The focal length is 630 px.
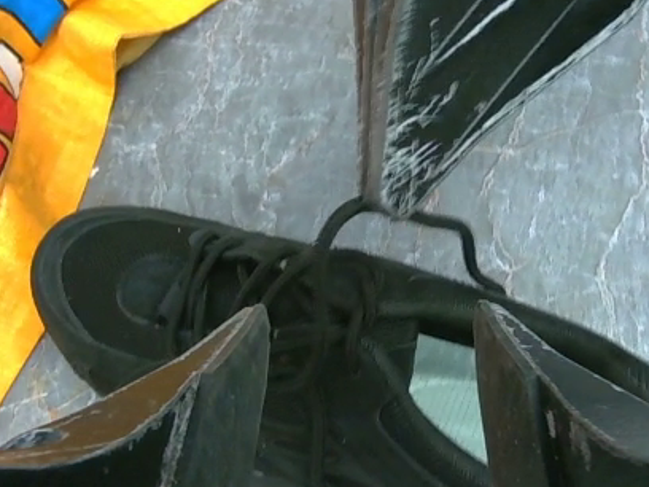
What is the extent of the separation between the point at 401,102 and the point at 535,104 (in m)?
0.230

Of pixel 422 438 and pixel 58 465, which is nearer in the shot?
pixel 58 465

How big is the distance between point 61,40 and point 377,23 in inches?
10.76

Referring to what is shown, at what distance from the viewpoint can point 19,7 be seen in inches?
13.15

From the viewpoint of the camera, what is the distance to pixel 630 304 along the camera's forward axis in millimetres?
291

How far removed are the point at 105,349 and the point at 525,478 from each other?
20.0cm

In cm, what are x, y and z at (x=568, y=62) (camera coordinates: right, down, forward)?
(5.9, -4.3, 14.5)

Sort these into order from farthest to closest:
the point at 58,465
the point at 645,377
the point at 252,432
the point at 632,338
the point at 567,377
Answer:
the point at 632,338 → the point at 645,377 → the point at 252,432 → the point at 567,377 → the point at 58,465

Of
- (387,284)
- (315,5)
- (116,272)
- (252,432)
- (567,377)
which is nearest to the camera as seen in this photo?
(567,377)

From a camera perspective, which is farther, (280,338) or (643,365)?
(280,338)

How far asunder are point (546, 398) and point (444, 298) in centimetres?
11.4

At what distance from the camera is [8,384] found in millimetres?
315

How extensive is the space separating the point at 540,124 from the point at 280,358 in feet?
0.706

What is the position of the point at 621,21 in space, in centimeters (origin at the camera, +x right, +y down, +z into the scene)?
(6.9, -5.2, 14.0)

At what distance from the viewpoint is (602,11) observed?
0.143m

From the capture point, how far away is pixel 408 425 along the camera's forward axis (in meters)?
0.189

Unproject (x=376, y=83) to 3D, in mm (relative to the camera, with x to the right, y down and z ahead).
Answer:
(12, -37, 146)

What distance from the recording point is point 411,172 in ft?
0.504

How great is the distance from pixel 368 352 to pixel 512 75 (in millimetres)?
90

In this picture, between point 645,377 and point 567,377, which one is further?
point 645,377

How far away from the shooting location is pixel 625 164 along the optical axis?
1.055 feet

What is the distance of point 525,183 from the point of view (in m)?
0.325

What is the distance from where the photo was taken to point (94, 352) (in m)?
0.257
